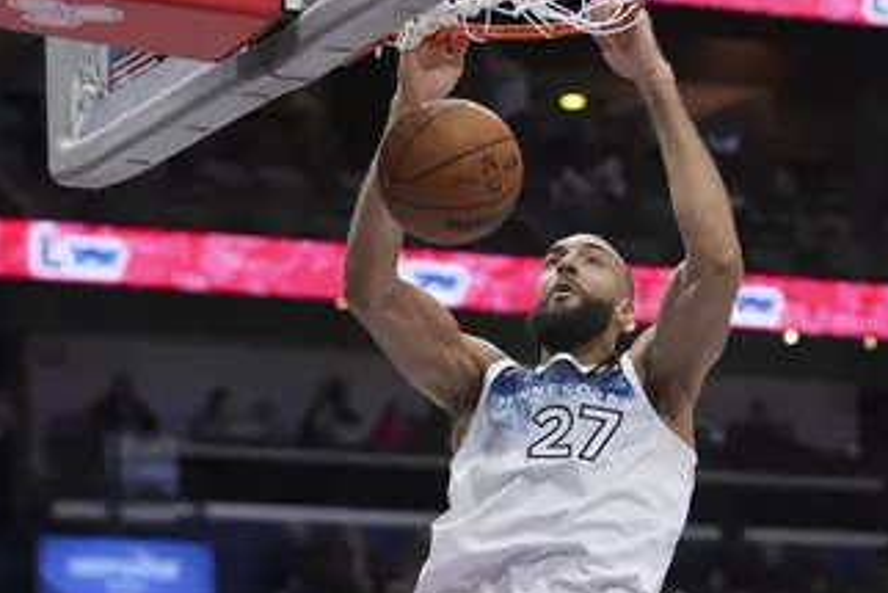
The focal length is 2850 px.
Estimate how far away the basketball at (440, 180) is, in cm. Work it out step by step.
Edge pixels: (450, 97), (450, 246)
Physical size ~ 27.6 cm
Apparent size = 246 - 97 = 149 px
Depth = focal length * physical size / apparent size = 2850 * 27.6 / 149 = 527.9 cm
